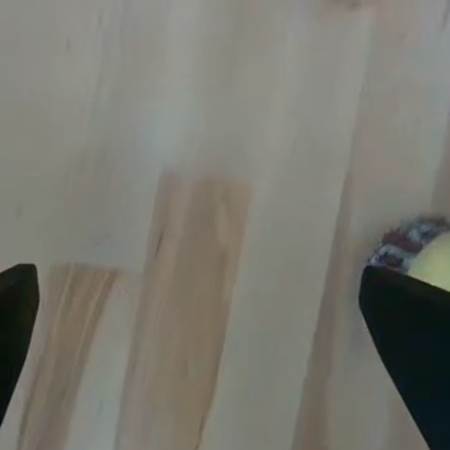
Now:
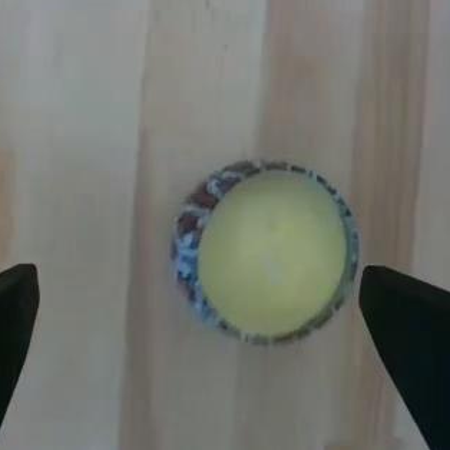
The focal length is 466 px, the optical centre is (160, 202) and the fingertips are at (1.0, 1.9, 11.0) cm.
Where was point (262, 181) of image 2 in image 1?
out of view
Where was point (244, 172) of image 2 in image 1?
[437, 226]
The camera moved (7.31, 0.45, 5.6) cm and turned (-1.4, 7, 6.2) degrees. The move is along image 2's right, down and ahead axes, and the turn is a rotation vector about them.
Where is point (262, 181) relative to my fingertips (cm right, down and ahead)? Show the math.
Match in image 1: out of view, so can't triangulate
Depth by eye ≈ 18.0 cm
Right of the camera = (x - centre x) × depth / focal length = (262 - 160) × 18.0 / 466 = 3.9 cm
Down from the camera = (y - centre y) × depth / focal length = (181 - 202) × 18.0 / 466 = -0.8 cm
From the fingertips = (right, down, depth) - fingertips = (3.9, -0.8, 18.0) - (1.0, 1.9, 11.0) = (2.9, -2.7, 7.0) cm
Would closing now pinch that exact spot? no
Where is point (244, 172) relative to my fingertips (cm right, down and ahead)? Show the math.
Match in image 1: (437, 226)
Lens distortion: small
Without the rotation = (437, 226) rotated by (1.4, -7, -6.2) degrees = (365, 188)
Parallax in x = 365 - 244 = 121 px
Pixels from centre = 365 - 160 = 205 px
Depth = (focal length × move right - pixels from centre × move ahead) / parallax = (466 × 7.31 - 205 × 5.6) / 121 = (3406.46 - 1148) / 121 = 2258.46 / 121 = 18.7 cm
Right of the camera = (x - centre x) × depth / focal length = (244 - 160) × 18.7 / 466 = 3.4 cm
Down from the camera = (y - centre y) × depth / focal length = (172 - 202) × 18.7 / 466 = -1.2 cm
From the fingertips = (right, down, depth) - fingertips = (3.4, -1.2, 18.7) - (1.0, 1.9, 11.0) = (2.4, -3.1, 7.7) cm
Would closing now pinch that exact spot? no
